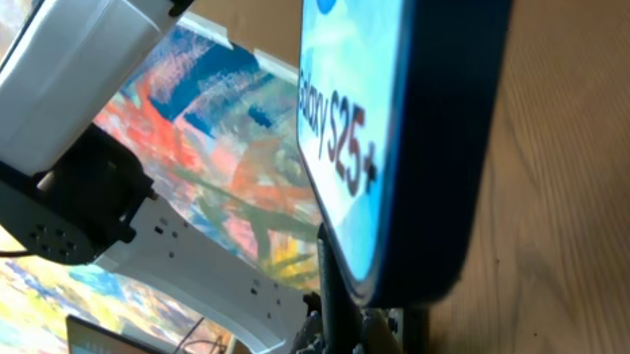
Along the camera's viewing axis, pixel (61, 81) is 256mm out.
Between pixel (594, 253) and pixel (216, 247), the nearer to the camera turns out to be pixel (594, 253).
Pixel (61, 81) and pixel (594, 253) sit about 394mm from each other.
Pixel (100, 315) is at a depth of 1905mm.
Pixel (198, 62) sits 952mm from the camera.
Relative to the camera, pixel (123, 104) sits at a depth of 1065mm.
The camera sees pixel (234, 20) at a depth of 858mm.
